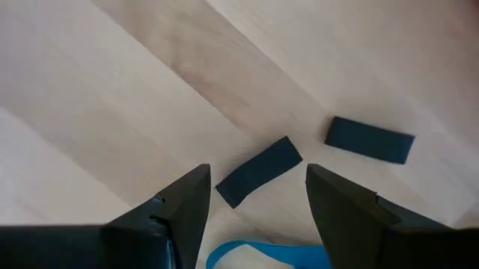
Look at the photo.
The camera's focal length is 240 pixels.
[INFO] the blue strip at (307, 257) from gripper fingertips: 10.2 cm
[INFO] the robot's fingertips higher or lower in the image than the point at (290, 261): higher
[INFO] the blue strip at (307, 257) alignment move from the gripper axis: right by 3.8 cm, then down by 8.8 cm
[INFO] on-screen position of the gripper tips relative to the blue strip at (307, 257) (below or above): above
